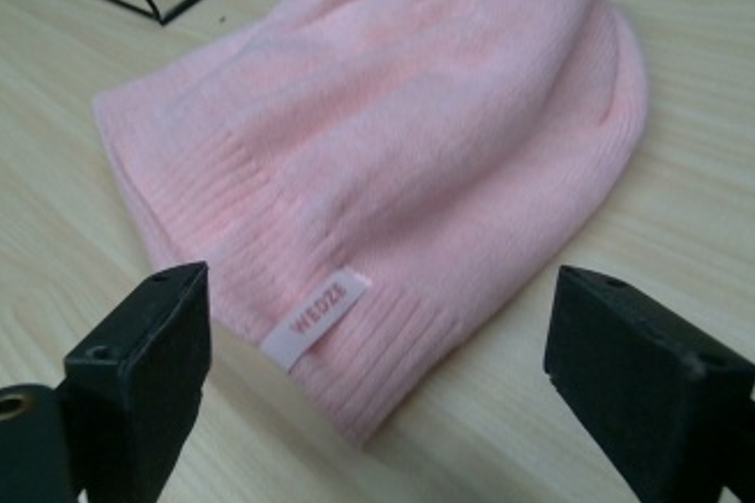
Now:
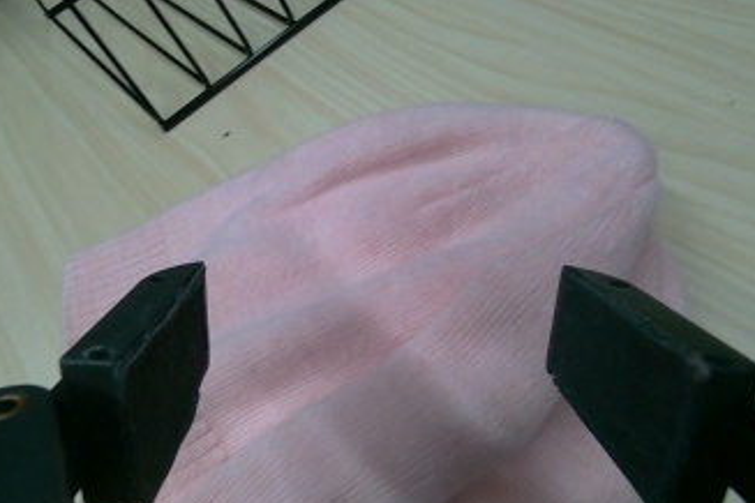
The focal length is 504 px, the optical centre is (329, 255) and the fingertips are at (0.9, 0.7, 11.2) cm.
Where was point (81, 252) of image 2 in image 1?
[107, 91]
